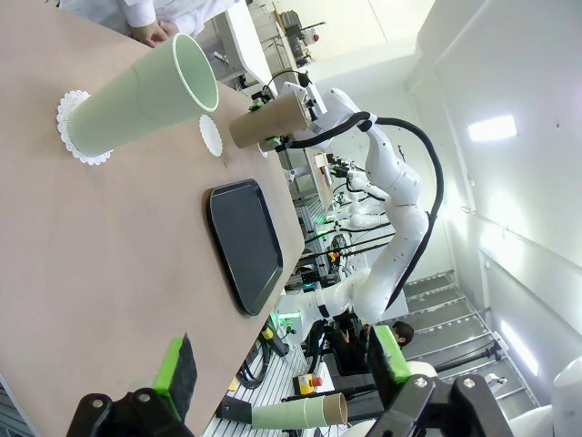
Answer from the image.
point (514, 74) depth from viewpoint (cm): 212.4
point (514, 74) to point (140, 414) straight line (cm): 316.2
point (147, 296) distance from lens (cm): 37.2
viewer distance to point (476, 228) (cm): 379.9
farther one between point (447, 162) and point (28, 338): point (447, 162)
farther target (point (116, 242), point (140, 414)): point (116, 242)
